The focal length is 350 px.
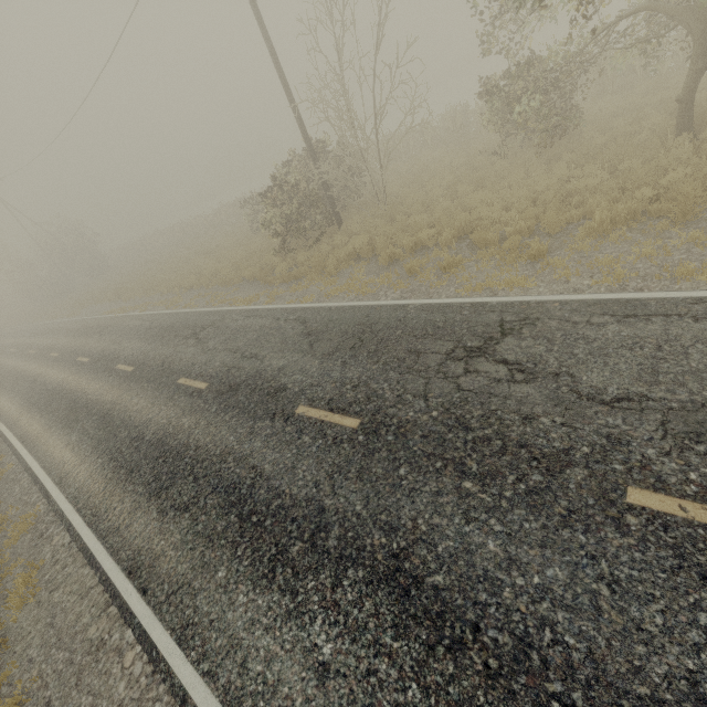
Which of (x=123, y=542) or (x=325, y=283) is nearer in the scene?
(x=123, y=542)

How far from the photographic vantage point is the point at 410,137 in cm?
2241

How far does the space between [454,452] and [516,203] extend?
8.43 metres

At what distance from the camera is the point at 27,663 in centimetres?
520

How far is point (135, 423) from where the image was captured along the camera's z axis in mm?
9023

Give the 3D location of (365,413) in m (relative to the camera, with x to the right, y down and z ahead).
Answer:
(0.19, 1.01, 5.91)

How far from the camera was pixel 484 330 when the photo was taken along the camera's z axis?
6391mm

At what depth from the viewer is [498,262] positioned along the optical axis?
8.21 metres

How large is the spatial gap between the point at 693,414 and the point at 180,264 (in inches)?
1074

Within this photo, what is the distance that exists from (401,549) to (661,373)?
3836 mm

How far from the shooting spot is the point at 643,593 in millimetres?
2953

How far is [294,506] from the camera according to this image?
5.07 m

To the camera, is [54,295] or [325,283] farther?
[54,295]

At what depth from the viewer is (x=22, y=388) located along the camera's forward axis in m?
16.3

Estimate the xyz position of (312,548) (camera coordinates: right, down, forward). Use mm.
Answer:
(-526, 2476, 4488)

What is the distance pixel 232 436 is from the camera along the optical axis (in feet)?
22.7

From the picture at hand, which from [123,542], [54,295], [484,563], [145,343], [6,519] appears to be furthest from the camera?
[54,295]

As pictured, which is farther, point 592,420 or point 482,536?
point 592,420

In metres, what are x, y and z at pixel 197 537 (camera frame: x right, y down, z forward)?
(-2.40, 2.82, 5.42)

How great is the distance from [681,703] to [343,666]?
266cm

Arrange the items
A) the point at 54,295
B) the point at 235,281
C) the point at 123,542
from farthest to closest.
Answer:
the point at 54,295 > the point at 235,281 > the point at 123,542
